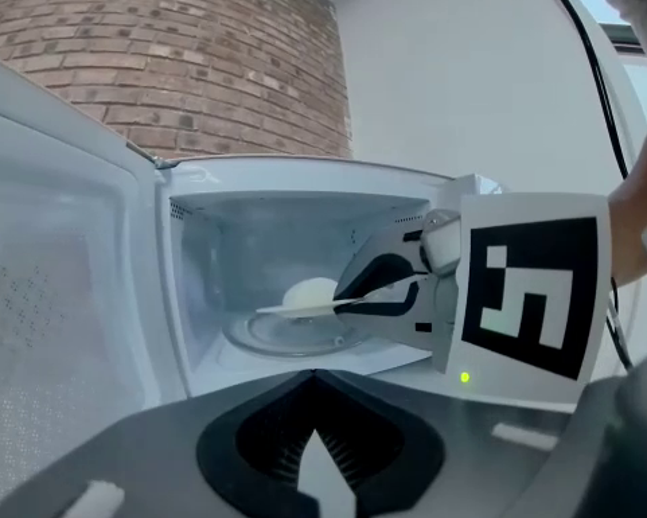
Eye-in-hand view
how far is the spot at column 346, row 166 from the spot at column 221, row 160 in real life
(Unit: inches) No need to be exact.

4 in.

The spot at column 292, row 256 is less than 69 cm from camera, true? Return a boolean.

True

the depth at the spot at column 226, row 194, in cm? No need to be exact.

17 cm.

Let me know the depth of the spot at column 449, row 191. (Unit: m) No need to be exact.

0.22 m.

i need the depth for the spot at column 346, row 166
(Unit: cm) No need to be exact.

19 cm.

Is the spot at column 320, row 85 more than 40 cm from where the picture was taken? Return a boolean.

True

